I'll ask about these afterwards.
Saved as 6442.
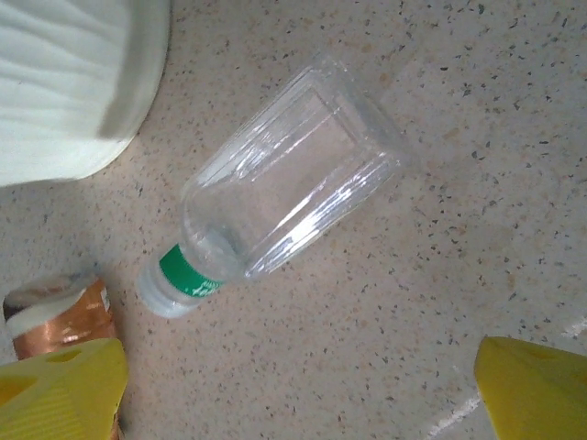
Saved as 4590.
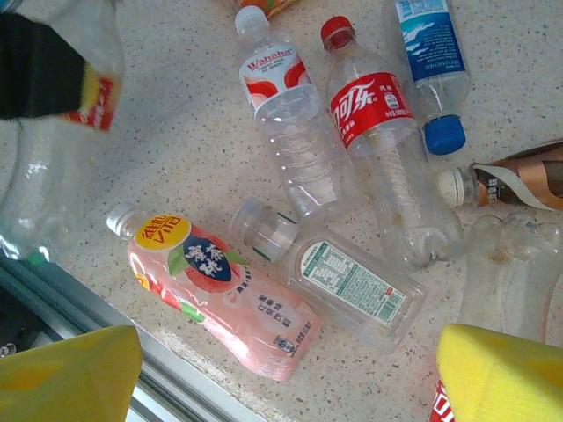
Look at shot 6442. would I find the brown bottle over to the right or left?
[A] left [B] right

[A]

